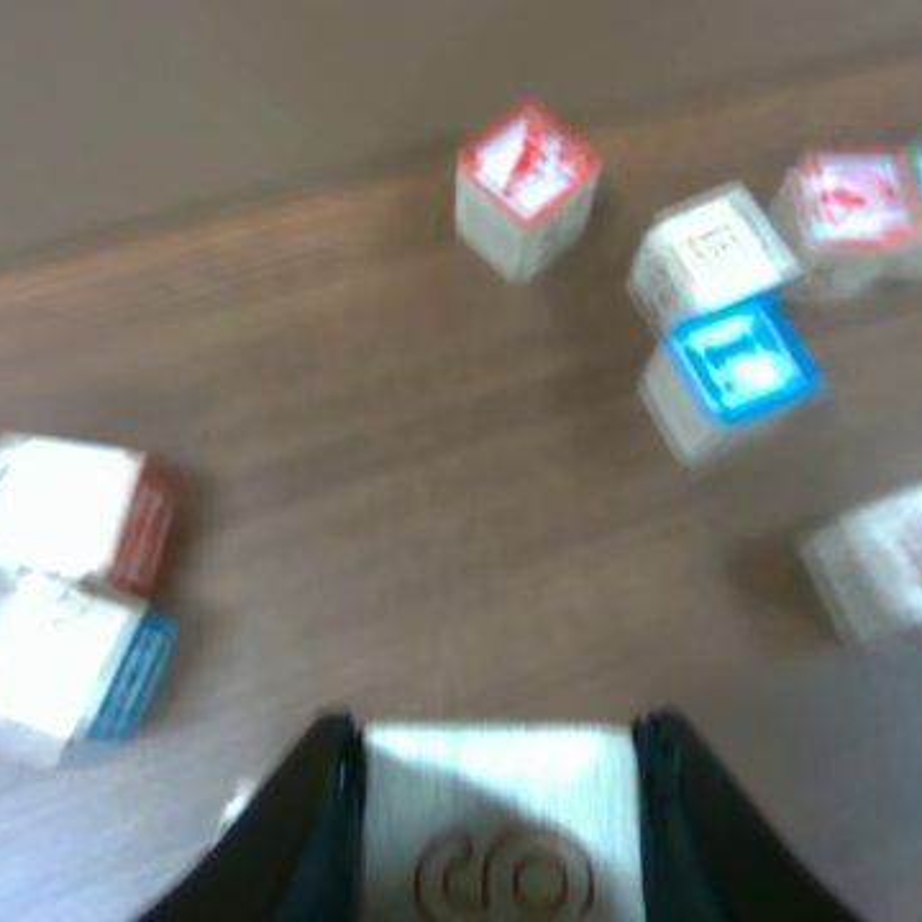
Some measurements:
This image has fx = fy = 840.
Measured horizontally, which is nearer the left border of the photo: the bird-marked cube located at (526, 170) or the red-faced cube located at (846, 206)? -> the bird-marked cube
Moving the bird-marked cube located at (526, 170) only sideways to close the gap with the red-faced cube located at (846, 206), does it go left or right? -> right
